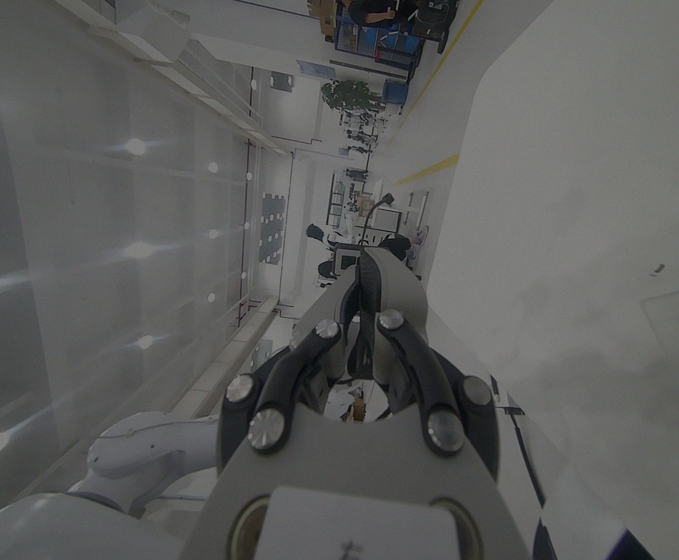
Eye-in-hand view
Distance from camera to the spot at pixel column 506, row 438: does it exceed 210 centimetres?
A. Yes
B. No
B.

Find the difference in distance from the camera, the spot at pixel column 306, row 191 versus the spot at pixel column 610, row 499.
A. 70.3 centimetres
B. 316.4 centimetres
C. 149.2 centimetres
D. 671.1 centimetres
D.

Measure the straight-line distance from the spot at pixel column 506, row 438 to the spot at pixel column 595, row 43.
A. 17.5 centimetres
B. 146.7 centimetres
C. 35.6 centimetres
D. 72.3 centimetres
B.

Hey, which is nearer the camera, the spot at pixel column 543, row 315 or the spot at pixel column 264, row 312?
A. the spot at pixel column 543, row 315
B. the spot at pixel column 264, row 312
A.

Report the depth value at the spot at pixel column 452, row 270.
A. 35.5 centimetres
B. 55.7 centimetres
B.

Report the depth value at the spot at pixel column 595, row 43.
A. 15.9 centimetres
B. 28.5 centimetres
B.

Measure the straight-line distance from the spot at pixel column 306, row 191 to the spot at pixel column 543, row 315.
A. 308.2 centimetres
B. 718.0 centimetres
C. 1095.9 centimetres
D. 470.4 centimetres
B.

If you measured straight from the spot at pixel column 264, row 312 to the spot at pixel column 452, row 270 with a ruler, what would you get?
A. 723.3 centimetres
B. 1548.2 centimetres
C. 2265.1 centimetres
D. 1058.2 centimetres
A.

